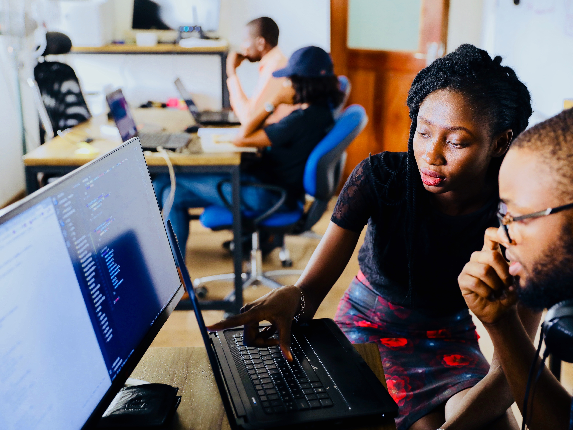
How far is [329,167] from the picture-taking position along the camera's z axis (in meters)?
2.30

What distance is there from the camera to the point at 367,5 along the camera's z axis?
3.67m

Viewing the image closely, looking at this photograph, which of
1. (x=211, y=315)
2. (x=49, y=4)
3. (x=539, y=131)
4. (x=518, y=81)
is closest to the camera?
(x=539, y=131)

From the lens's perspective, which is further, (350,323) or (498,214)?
(350,323)

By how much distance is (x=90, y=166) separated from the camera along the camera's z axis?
2.36 feet

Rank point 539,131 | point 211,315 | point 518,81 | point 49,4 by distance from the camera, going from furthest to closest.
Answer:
1. point 49,4
2. point 211,315
3. point 518,81
4. point 539,131

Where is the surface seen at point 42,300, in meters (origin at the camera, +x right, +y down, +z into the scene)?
(-0.26, 0.09, 0.59)

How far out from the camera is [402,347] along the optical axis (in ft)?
4.03

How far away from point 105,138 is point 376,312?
1698 mm

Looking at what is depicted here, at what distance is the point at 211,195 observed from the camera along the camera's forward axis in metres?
2.35

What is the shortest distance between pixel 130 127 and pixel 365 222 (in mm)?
1514

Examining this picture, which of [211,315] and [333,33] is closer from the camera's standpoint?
[211,315]

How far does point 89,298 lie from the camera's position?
686mm

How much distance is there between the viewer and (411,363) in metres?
1.18

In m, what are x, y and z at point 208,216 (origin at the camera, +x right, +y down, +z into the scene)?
(-0.33, 0.01, 2.33)

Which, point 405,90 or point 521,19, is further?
point 405,90

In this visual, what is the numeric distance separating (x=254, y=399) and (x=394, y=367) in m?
0.47

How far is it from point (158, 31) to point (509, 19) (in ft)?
8.13

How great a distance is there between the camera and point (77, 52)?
382cm

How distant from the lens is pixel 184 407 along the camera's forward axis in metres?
0.83

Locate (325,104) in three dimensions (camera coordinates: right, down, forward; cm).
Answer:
(17, -49, 241)

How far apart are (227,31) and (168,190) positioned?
80.3 inches

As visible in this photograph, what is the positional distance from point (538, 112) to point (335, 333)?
185 cm
